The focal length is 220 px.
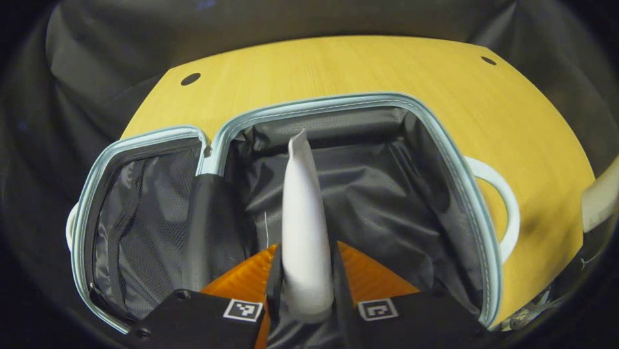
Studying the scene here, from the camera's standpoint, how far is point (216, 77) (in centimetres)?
42.4

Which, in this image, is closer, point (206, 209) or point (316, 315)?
point (316, 315)

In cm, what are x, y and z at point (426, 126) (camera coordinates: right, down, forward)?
(11.9, -5.3, 18.8)

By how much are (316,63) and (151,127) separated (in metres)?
0.400

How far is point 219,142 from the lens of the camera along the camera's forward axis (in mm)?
205

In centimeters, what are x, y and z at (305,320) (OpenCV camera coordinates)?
(-0.2, 9.6, 9.6)

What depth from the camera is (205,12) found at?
34.4 centimetres

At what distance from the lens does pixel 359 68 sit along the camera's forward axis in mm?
382

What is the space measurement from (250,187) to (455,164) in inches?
8.21

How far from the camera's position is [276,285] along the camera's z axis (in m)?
0.093

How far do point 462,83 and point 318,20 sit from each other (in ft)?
1.354

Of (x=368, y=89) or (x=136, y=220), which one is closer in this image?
(x=136, y=220)

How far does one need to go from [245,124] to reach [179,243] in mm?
161

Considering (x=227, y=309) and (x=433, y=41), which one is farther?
(x=433, y=41)

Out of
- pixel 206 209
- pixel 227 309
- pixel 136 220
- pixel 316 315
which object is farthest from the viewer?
pixel 136 220

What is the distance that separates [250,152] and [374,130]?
0.481 ft

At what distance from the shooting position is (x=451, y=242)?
15.2cm

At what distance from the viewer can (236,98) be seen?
0.365 m

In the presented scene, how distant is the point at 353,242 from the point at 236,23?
1.999 ft

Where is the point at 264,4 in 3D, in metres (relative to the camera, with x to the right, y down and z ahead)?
(-0.115, -0.478, 0.362)

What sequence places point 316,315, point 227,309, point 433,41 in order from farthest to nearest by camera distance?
1. point 433,41
2. point 316,315
3. point 227,309

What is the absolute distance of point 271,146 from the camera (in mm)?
240

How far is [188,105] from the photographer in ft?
1.237
